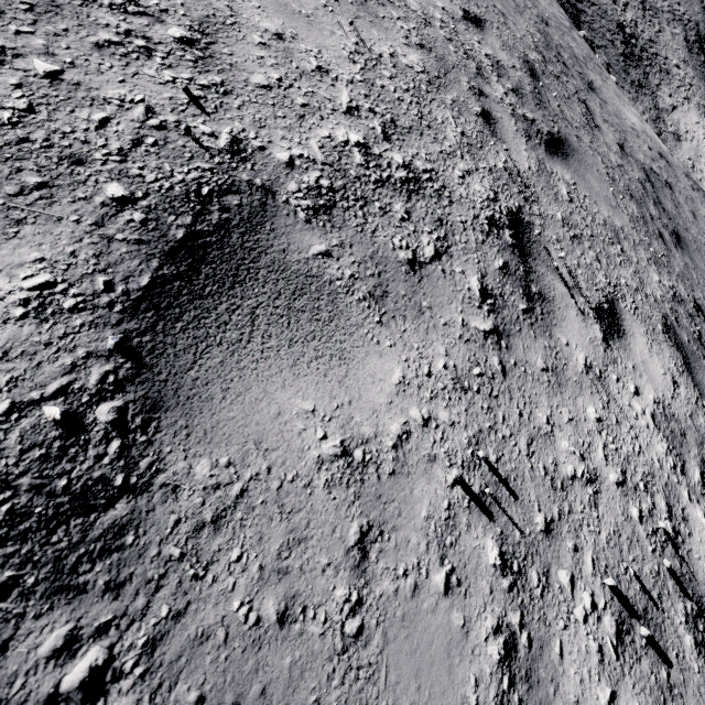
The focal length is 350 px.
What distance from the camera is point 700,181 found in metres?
36.6

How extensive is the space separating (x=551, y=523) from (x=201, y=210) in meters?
1.94

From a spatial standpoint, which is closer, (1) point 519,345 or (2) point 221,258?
(2) point 221,258

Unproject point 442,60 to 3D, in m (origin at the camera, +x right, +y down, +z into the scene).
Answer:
(0.80, -2.61, 3.15)

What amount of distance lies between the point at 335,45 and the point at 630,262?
346 cm

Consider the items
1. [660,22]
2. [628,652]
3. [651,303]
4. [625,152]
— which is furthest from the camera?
[660,22]

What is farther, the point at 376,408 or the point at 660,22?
the point at 660,22

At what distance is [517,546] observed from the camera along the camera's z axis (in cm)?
142

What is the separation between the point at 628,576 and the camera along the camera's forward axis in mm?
1663

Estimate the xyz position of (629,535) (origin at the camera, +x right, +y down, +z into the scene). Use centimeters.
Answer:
(141, 93, 179)

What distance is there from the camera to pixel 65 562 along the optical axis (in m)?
0.76

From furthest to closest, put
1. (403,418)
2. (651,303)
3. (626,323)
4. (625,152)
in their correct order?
(625,152), (651,303), (626,323), (403,418)

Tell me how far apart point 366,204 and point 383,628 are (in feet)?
5.62

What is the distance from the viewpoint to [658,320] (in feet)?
10.7

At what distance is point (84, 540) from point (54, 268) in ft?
2.32

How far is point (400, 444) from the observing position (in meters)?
1.32

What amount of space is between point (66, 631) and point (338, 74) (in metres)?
2.68

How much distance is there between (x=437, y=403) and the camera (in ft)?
4.91

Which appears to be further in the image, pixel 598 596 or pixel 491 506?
pixel 598 596

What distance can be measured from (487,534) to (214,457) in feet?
3.51

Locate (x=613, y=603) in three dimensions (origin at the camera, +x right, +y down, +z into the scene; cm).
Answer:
(115, 110, 155)

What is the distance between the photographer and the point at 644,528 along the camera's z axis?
1874 mm

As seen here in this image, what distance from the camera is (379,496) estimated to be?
1.20 metres
